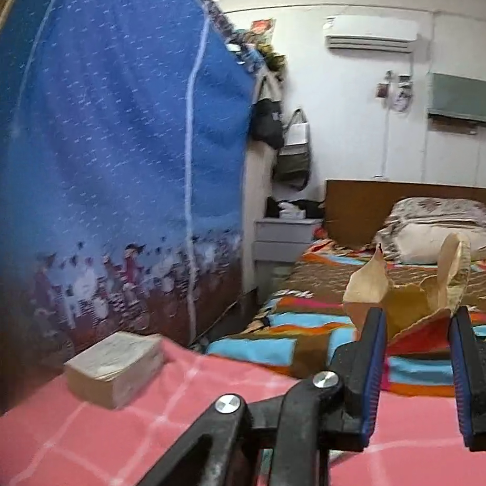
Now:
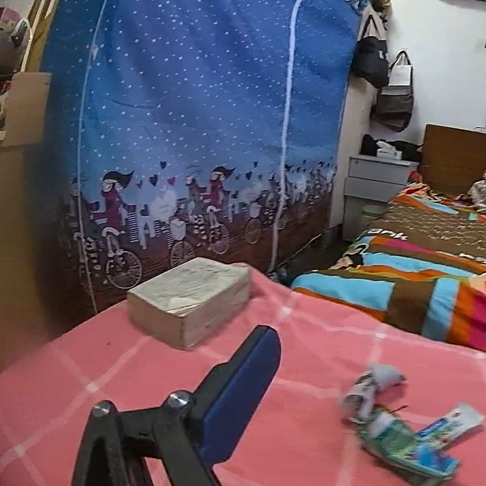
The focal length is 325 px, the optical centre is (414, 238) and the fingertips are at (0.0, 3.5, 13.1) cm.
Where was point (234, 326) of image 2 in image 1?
[152, 388]
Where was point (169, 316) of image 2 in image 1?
[100, 382]
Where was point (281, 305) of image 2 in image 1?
[189, 367]
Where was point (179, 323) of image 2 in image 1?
[108, 386]
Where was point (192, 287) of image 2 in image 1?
[115, 357]
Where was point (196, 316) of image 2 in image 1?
[121, 380]
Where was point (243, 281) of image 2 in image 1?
[155, 349]
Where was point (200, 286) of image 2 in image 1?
[122, 355]
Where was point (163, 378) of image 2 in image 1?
[102, 433]
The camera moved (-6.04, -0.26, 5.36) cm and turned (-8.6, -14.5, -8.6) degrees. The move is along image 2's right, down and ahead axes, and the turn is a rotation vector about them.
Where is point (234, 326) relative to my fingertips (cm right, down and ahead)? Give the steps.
Same point in image 1: (152, 388)
Lens distortion: too large to triangulate
Estimated depth: about 27.6 cm
Right of the camera: about -17.8 cm
Down from the camera: about 8.7 cm
Offset = (right, down, depth) - fingertips = (-17.8, 8.7, 27.6) - (0.0, 3.5, 13.1) = (-17.8, 5.2, 14.5) cm
Would closing now pinch that exact spot? no
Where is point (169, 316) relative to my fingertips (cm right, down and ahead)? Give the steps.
Same point in image 1: (100, 382)
Lens distortion: too large to triangulate
Estimated depth: about 21.8 cm
Right of the camera: about -21.4 cm
Down from the camera: about 6.8 cm
Offset = (right, down, depth) - fingertips = (-21.4, 6.8, 21.8) - (0.0, 3.5, 13.1) = (-21.4, 3.3, 8.7) cm
Would closing now pinch that exact spot? no
